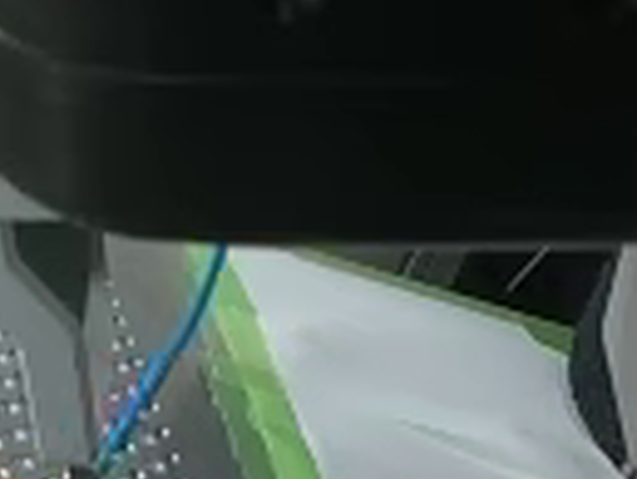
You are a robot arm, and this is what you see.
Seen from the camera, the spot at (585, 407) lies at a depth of 92.9 cm.
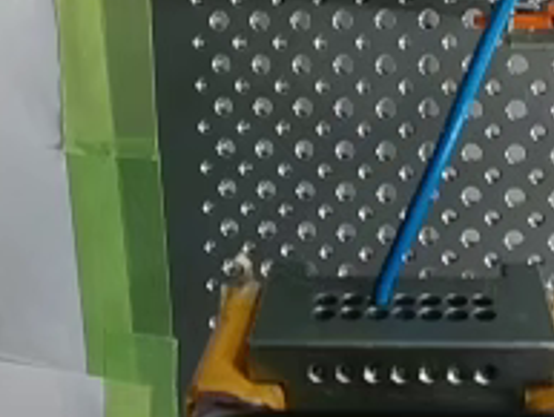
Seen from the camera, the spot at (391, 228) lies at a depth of 40.6 cm.
